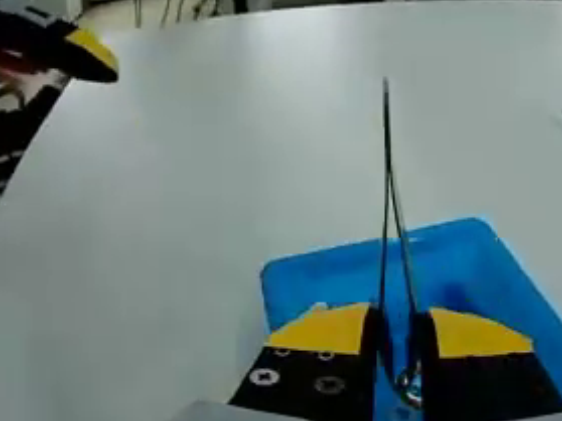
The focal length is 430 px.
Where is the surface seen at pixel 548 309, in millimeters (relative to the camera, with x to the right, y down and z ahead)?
(114, 50, 160)

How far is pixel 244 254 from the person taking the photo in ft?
0.940

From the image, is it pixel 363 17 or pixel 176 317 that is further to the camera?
pixel 363 17

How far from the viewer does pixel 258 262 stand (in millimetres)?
280

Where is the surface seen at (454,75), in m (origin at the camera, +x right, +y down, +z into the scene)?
(0.206, -0.161, 0.460)

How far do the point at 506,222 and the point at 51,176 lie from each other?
0.402 metres

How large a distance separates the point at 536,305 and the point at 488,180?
6.58 inches

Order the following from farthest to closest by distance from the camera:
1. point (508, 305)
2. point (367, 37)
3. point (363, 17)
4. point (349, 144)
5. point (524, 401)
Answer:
1. point (363, 17)
2. point (367, 37)
3. point (349, 144)
4. point (508, 305)
5. point (524, 401)

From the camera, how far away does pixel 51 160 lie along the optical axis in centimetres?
39.8

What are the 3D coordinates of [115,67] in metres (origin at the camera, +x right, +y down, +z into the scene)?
(-0.108, -0.081, 0.244)

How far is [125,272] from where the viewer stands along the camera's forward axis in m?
0.282

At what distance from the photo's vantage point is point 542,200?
28.2cm

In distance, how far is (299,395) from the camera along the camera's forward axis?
7.7 cm

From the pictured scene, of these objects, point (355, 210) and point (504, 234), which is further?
point (355, 210)

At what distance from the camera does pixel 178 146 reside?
15.65 inches

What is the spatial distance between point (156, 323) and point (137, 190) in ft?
0.451

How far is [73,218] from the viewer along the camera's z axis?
32.8 cm

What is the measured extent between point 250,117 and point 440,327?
1.164 feet

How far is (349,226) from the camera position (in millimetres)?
295

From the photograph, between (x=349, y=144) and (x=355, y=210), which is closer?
(x=355, y=210)

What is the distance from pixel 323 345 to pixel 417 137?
0.309 meters

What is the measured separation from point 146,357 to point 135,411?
0.036m

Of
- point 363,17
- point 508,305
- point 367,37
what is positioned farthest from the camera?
point 363,17
